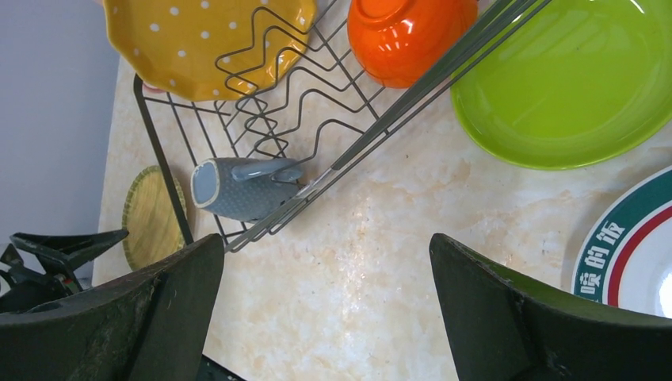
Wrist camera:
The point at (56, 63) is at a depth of 63 cm.
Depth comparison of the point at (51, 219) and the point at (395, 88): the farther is the point at (51, 219).
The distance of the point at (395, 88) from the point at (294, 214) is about 17 cm.
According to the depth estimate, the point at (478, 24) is 19 cm from the camera.
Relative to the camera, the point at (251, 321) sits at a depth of 42 cm.
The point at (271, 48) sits 38 cm from the camera.
